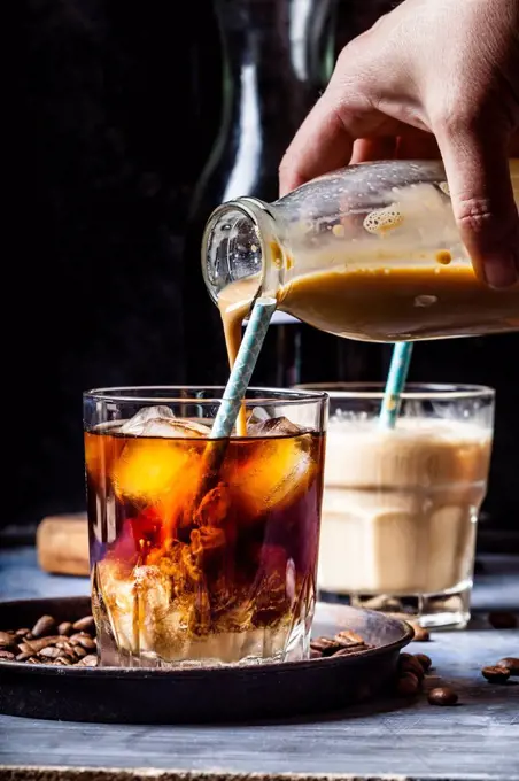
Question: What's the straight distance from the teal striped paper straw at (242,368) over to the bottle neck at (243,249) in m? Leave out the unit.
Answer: 0.078

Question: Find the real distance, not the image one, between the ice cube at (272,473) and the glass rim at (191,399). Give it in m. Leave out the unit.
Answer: 0.044

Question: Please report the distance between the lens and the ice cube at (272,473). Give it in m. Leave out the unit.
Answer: 0.741

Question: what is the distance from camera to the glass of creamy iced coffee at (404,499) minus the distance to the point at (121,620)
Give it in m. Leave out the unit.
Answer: 0.153

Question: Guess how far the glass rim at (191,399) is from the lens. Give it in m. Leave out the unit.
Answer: 0.762

